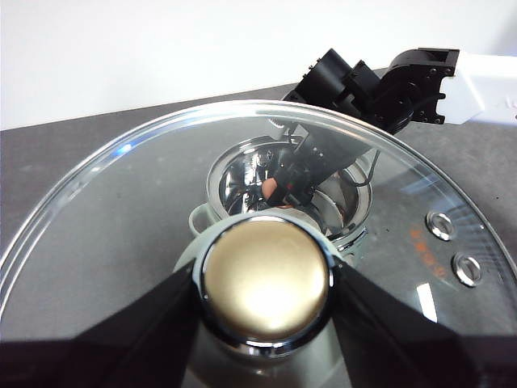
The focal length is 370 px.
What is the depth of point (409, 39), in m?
1.04
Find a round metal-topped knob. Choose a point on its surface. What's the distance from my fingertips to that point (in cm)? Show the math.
Where the fingertips would meet: at (264, 268), depth ≈ 13.3 cm
Round metal-topped knob: at (264, 268), depth ≈ 10.3 cm
Ahead = object depth - fingertip depth = 10.3 - 13.3 = -3.0 cm
Right of the fingertips ≈ 0.0 cm
Down from the fingertips ≈ -0.6 cm
Distance = sqrt(ahead^2 + right^2 + down^2) = sqrt((-3.0)^2 + 0.0^2 + (-0.6)^2) = 3.1 cm
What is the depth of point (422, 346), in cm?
7.0
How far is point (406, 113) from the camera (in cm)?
34.8
